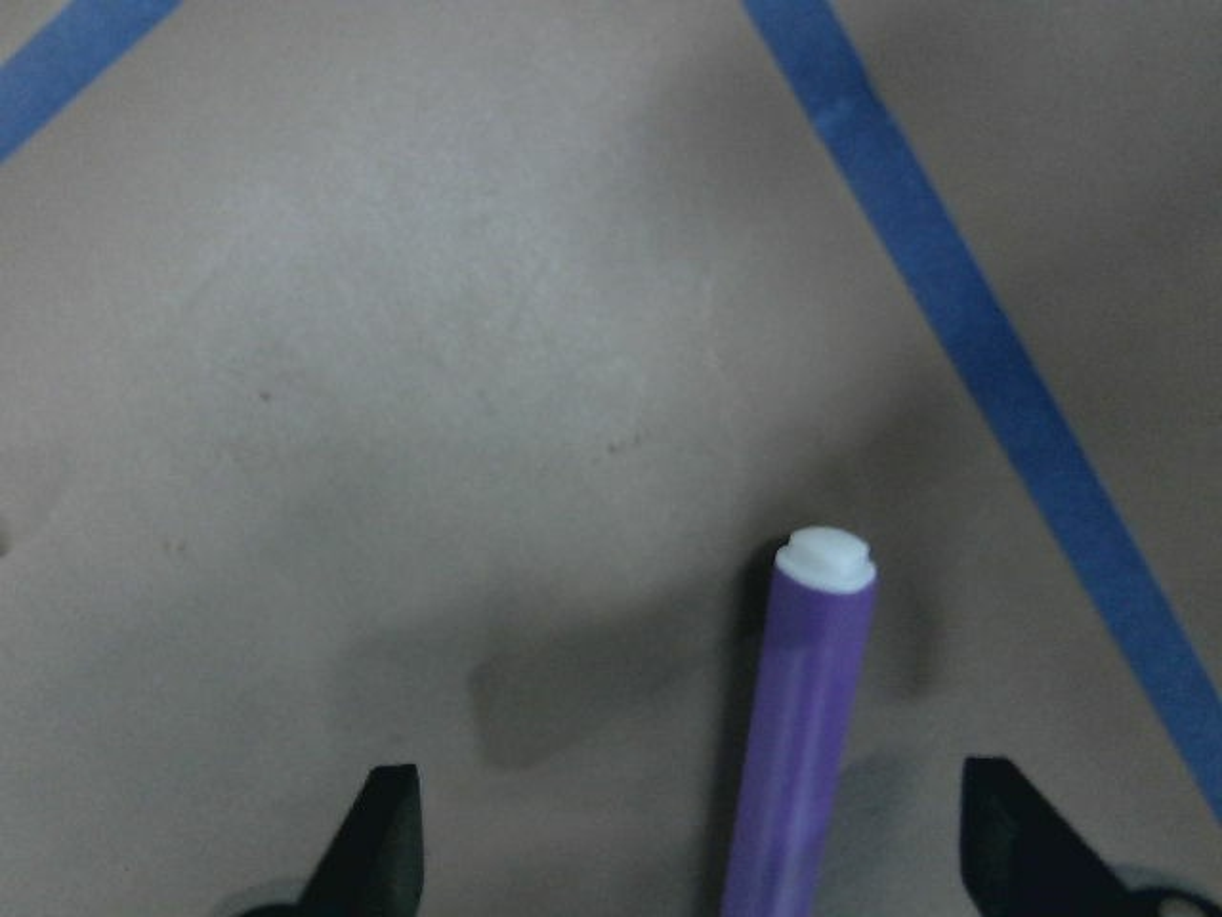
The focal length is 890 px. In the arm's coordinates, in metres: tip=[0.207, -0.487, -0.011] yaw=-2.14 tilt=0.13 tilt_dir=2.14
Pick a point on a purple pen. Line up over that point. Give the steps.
Purple pen: pixel (821, 602)
Spot straight below the gripper: (684, 778)
Offset right in the image ~ 0.022 m
Offset up in the image ~ 0.039 m
Image right, in the arm's axes = (cos(yaw), sin(yaw)) = (cos(-2.14), sin(-2.14)) = (-0.539, -0.842)
Image up, in the arm's axes = (-sin(yaw), cos(yaw)) = (0.842, -0.539)
Move = offset right * image right + offset up * image up = 0.022 * (-0.539, -0.842) + 0.039 * (0.842, -0.539) = (0.021, -0.040) m
Target = tip + move = (0.207, -0.487) + (0.021, -0.040) = (0.228, -0.527) m
Distance to move = sqrt(0.021**2 + (-0.040)**2) = 0.045 m
Lined up before moving (within 0.02 m)? 0.045 >= 0.02, so no
